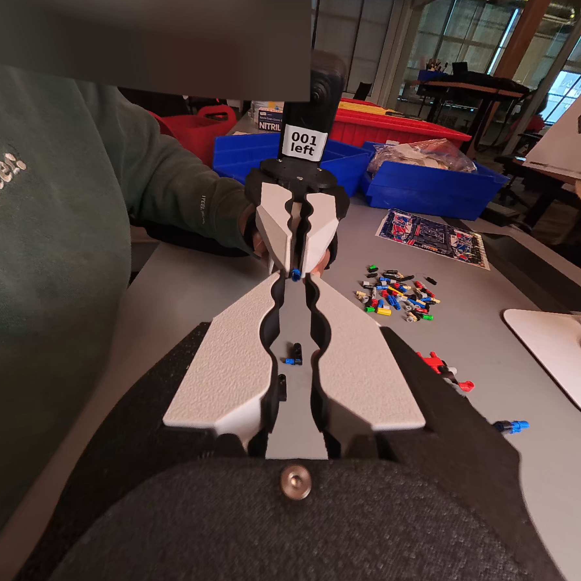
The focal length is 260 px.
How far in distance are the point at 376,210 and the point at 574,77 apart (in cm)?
642.1

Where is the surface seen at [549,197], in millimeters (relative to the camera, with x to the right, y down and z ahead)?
(1928, -682, 1904)

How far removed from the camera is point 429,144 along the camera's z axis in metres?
0.68

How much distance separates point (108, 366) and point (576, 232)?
2309mm

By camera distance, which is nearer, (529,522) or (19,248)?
(529,522)

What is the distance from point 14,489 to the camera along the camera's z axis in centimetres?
15.0

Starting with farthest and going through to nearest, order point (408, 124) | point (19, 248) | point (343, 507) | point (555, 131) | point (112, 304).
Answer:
point (408, 124), point (555, 131), point (112, 304), point (19, 248), point (343, 507)

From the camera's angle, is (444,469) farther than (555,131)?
No

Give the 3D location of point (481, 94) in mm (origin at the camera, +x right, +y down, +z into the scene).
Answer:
(1873, -1901, 2560)

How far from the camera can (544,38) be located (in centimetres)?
426.7

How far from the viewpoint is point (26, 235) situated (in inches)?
7.03

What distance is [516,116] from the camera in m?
4.13

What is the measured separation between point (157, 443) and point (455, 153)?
2.669 feet

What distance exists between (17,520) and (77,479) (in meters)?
0.17

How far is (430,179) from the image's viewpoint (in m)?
0.56

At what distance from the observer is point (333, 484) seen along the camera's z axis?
4.8 cm

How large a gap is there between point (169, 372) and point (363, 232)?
0.48 meters

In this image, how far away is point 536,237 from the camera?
2.02 meters

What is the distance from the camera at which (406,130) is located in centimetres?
73.5

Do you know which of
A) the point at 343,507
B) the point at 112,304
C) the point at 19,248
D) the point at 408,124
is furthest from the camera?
the point at 408,124

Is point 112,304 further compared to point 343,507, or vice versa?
point 112,304

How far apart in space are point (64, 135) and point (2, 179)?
8.2cm

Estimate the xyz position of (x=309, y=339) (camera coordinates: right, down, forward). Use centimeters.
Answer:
(2.2, 5.4, 27.8)
